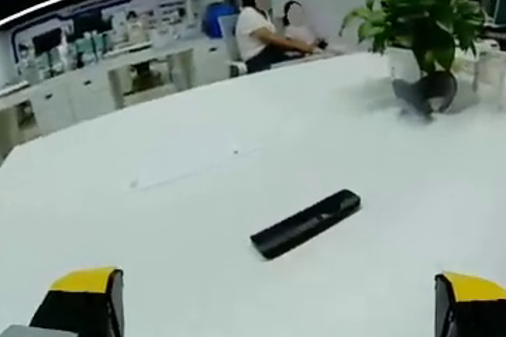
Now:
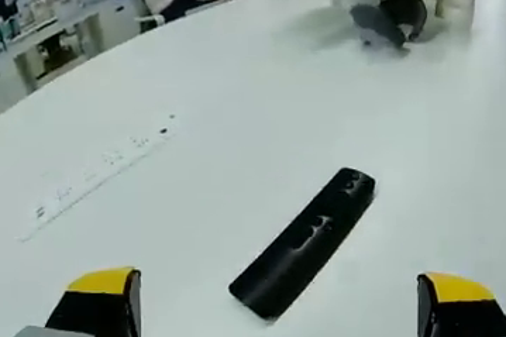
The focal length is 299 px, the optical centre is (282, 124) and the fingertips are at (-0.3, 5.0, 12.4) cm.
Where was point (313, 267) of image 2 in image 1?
[306, 237]
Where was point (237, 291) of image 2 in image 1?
[255, 239]
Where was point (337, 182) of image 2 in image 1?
[338, 196]
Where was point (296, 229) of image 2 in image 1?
[303, 215]
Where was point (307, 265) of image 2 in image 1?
[302, 235]
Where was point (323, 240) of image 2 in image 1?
[316, 224]
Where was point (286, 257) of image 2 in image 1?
[290, 227]
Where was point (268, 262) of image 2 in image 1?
[279, 228]
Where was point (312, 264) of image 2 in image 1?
[306, 235]
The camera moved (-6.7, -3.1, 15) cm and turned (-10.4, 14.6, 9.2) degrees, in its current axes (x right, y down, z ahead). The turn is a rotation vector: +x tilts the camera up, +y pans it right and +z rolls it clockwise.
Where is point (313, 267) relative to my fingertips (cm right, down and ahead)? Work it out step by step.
In image 1: (306, 237)
Lens distortion: noticeable, but triangulation still works here
With the camera's turn undone = (306, 237) rotated by (10.4, -14.6, -9.2) degrees = (243, 180)
Parallax in y = 180 - 267 = -87 px
Pixels from centre = 180 - 124 = 56 px
Depth = (focal length * move down - pixels from centre * move ahead) / parallax = (299 * (-3.1) - 56 * 15) / (-87) = (-926.9 - 840) / (-87) = -1766.9 / (-87) = 20.3 cm
Right of the camera ~ 2.3 cm
Down from the camera ~ 10.6 cm
Offset = (right, down, depth) - fingertips = (2.3, 10.6, 20.3) - (-0.3, 5.0, 12.4) = (2.6, 5.6, 7.9) cm
Between the fingers? no
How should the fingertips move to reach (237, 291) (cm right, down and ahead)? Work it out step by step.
In image 1: (255, 239)
Lens distortion: too large to triangulate
Depth ~ 18.1 cm
Right of the camera ~ -3.1 cm
Down from the camera ~ 11.4 cm
Offset = (right, down, depth) - fingertips = (-3.1, 11.4, 18.1) - (-0.3, 5.0, 12.4) = (-2.8, 6.4, 5.7) cm
Between the fingers? no
